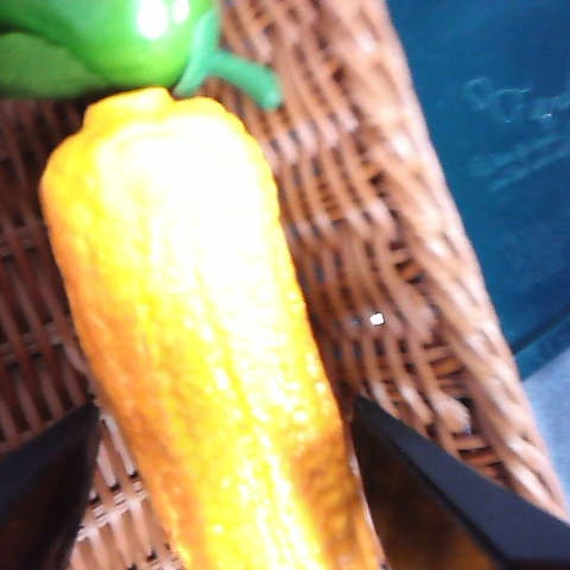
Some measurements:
To aim at the green pepper @ (124, 29), where should the TCP go, across and up or down, in inches? A rough figure will do.
=> Translate 1 inch to the left and 3 inches up.
From the wrist camera view, how far is the brown wicker basket @ (397, 274) from the fingertips, in inches? A rough figure will do.
=> About 2 inches from the brown wicker basket @ (397, 274).
Looking at the wrist feed, should the fingers be moved up or down to point at the orange-yellow corn @ (194, 333)?
=> Direction: up.
